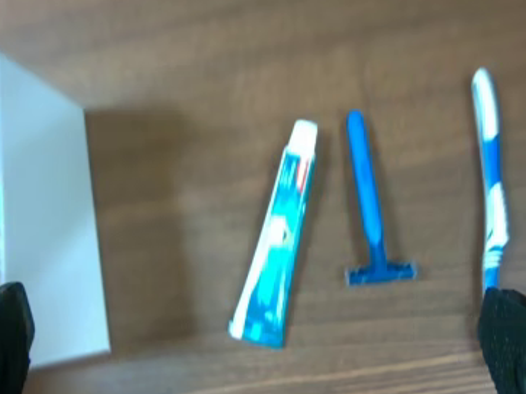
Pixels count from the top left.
left or right: which way does the blue plastic razor at pixel (381, 273) go to reach the teal toothpaste tube at pixel (257, 325)? left
If the gripper were moved 8.8 centimeters forward, would its fingertips pass beyond the blue plastic razor at pixel (381, 273)? (yes/no) no
What's the vertical direction in the image for the gripper to retreat from the teal toothpaste tube at pixel (257, 325)? up
